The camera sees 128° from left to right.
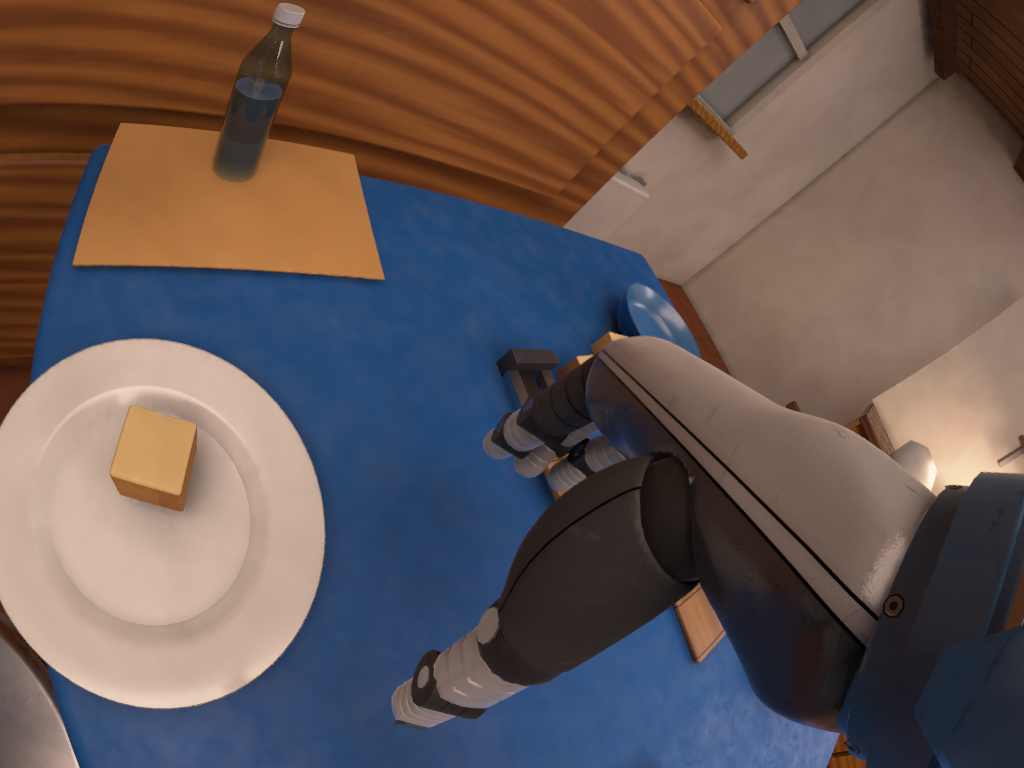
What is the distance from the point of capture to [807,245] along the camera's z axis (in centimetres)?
276.1

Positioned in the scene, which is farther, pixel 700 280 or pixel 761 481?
pixel 700 280

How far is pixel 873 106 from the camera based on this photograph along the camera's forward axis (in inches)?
77.54

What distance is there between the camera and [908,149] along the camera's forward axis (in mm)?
2049

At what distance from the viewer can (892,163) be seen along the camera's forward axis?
216.6cm

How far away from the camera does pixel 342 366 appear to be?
424 millimetres

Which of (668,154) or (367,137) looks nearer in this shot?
(367,137)

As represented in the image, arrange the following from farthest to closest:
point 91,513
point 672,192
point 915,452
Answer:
point 672,192, point 915,452, point 91,513

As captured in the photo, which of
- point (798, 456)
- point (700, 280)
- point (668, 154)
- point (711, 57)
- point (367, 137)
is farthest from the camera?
point (700, 280)

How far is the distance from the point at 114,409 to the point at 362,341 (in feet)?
0.84

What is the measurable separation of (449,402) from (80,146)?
0.72 meters

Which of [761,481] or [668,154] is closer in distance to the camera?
[761,481]

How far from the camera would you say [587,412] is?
190 millimetres

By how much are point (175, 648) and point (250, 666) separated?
5.4 centimetres

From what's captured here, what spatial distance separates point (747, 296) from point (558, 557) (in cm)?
361.8

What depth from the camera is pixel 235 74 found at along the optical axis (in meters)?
0.46

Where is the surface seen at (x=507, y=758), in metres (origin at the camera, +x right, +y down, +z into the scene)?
(-0.004, 0.331, 0.310)

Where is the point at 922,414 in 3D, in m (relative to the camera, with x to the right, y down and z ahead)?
(2.401, 0.178, 1.915)

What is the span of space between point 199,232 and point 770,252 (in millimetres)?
3563

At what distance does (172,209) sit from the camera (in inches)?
14.45

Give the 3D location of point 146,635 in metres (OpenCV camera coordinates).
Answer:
(-0.243, 0.167, 0.203)

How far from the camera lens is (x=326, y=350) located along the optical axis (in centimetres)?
42.1

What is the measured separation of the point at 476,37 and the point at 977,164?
3.51 meters
